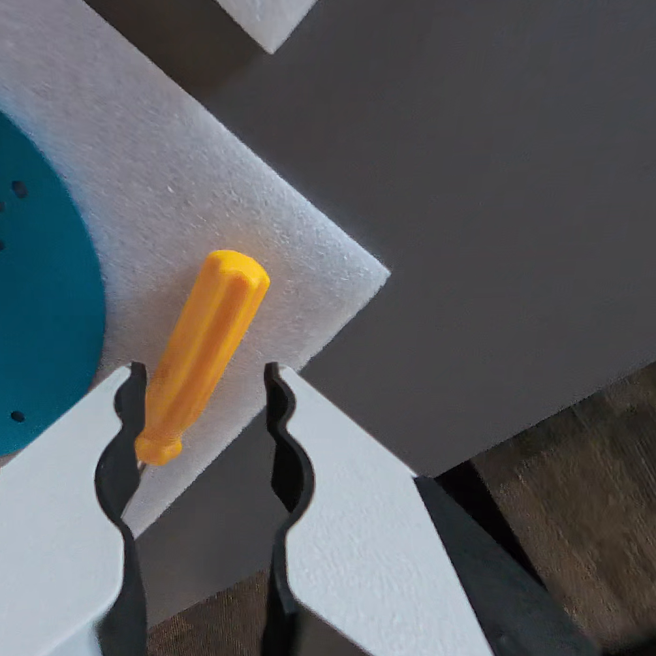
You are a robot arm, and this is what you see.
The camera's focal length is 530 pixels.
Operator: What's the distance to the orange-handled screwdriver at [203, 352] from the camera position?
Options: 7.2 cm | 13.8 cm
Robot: 13.8 cm
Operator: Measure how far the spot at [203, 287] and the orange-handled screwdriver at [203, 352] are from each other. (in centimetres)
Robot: 1.7 cm
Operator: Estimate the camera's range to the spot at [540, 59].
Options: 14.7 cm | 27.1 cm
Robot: 14.7 cm
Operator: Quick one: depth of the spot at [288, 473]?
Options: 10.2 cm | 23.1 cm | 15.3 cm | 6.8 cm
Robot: 10.2 cm
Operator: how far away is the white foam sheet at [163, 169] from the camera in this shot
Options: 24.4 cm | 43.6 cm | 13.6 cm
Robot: 13.6 cm
